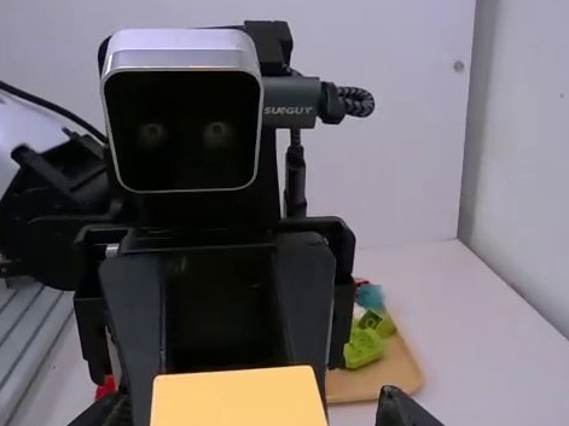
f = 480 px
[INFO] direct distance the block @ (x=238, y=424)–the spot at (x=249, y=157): 85 mm.
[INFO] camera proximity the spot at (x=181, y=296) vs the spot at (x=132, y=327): The spot at (x=132, y=327).
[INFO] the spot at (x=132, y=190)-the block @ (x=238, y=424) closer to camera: The block @ (x=238, y=424).
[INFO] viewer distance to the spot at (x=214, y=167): 145 mm.
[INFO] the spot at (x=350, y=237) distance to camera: 180 mm.
